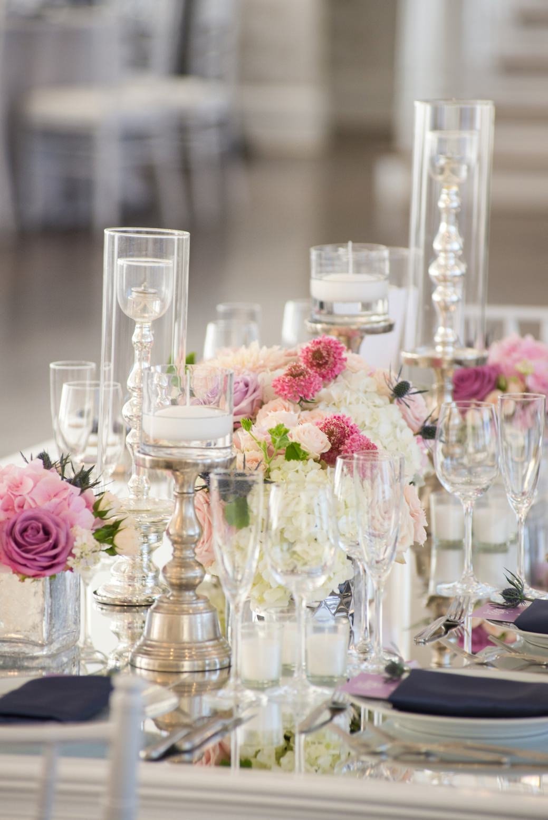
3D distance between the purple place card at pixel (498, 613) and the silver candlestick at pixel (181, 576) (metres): 0.4
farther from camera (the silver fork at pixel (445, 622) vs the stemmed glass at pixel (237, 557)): silver fork
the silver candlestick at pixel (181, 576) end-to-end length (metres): 0.2
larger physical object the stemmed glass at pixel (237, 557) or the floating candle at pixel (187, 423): stemmed glass
